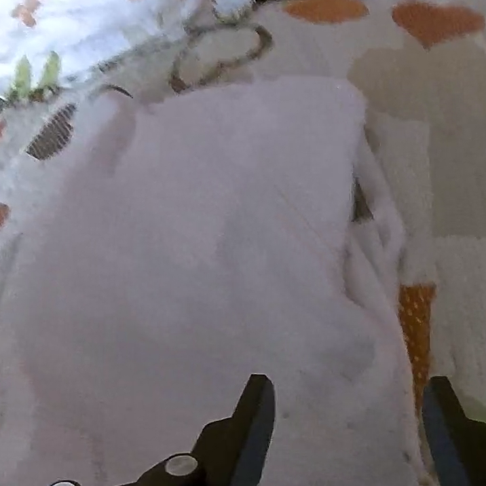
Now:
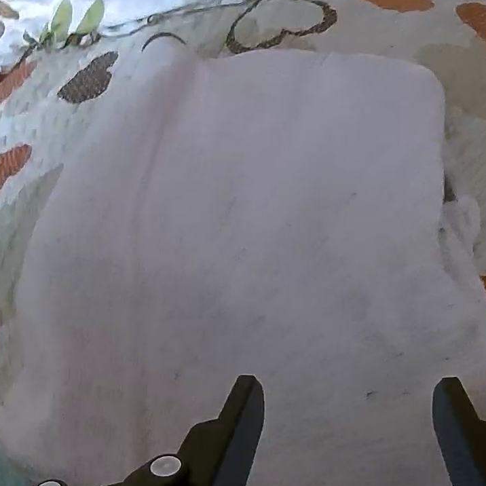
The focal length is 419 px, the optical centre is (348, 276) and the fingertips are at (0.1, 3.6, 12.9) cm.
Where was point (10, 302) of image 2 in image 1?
[1, 353]
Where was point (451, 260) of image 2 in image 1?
[351, 281]
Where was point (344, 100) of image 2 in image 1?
[259, 131]
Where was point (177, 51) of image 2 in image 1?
[117, 105]
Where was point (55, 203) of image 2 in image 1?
[28, 259]
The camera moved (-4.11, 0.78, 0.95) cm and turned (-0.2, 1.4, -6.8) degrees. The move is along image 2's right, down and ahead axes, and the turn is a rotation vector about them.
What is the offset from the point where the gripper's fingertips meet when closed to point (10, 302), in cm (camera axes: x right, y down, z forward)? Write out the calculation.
Match in image 1: (1, 353)
Lens distortion: too large to triangulate
Depth ≈ 19.5 cm
Right of the camera ≈ -20.8 cm
Down from the camera ≈ 1.6 cm
Offset = (right, down, depth) − fingertips = (-20.8, 1.6, 19.5) − (0.1, 3.6, 12.9) = (-20.9, -2.0, 6.6) cm
If I closed now, would that point be between the fingertips? no
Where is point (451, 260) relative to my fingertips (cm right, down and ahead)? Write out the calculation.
Match in image 1: (351, 281)
Lens distortion: small
Without the rotation = (351, 281) rotated by (0.2, -1.4, 6.8) degrees = (340, 279)
Shift in x = 340 − 451 = -111 px
Pixels from centre = 340 − 348 = -8 px
Depth = (focal length × move right − pixels from centre × move ahead) / shift = (419 × (-4.11) − (-8) × 0.95) / (-111) = (-1722.09 − (-7.6)) / (-111) = -1714.49 / (-111) = 15.4 cm
Right of the camera = (x − centre x) × depth / focal length = (451 − 348) × 15.4 / 419 = 3.8 cm
Down from the camera = (y − centre y) × depth / focal length = (260 − 276) × 15.4 / 419 = -0.6 cm
Offset = (right, down, depth) − fingertips = (3.8, -0.6, 15.4) − (0.1, 3.6, 12.9) = (3.7, -4.2, 2.5) cm
If I closed now, would that point be between the fingertips? no
